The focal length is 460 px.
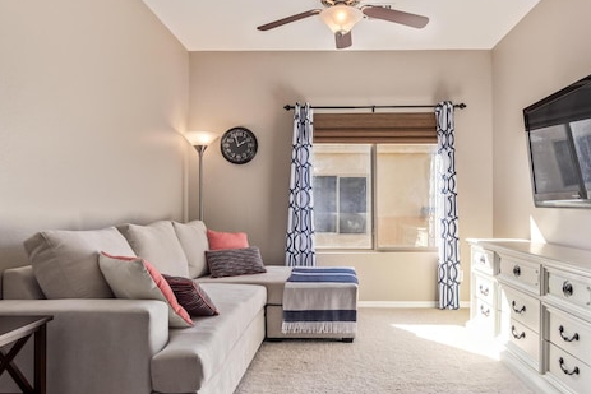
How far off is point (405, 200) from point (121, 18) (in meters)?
3.26

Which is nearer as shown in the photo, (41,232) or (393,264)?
(41,232)

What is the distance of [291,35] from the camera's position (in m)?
4.57

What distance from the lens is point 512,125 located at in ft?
14.3

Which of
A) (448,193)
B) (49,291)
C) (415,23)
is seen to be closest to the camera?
(49,291)

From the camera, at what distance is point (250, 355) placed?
307 centimetres

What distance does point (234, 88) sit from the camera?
16.9 ft

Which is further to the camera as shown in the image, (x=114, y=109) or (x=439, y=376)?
(x=114, y=109)

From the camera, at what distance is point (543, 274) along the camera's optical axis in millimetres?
2565

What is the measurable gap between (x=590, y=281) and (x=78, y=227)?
290cm

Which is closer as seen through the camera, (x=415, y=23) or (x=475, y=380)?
(x=475, y=380)

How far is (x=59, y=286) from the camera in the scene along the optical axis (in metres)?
2.25

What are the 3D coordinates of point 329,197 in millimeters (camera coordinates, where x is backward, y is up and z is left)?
(-5177, -2, -400)

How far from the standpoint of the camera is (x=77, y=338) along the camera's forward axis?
1.98 m

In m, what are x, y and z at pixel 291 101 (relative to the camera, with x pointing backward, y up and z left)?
(-5.11, 1.07, 0.03)

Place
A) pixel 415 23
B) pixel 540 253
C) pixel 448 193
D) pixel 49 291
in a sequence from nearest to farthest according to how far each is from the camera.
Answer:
1. pixel 49 291
2. pixel 540 253
3. pixel 415 23
4. pixel 448 193

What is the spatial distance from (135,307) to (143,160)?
2220 mm

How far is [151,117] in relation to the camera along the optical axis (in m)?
4.16

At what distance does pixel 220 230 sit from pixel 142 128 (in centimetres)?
161

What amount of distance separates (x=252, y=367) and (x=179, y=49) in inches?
133

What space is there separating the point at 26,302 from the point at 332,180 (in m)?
3.51

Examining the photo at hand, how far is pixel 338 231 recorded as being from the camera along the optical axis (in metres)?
5.16

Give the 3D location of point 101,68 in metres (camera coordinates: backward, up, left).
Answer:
(-3.27, 0.89, 1.34)
